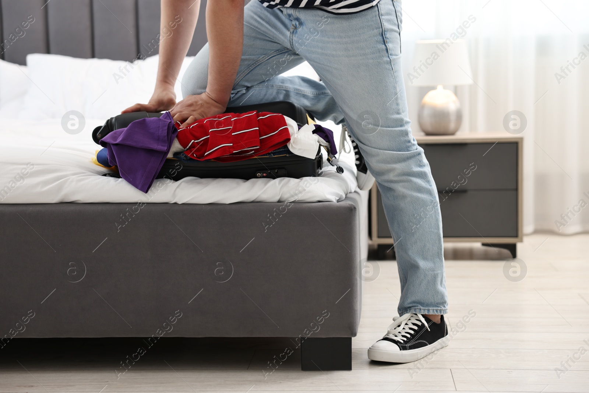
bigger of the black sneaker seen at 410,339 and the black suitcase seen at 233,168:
The black suitcase
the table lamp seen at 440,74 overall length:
0.4 m
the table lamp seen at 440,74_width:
0.3 m
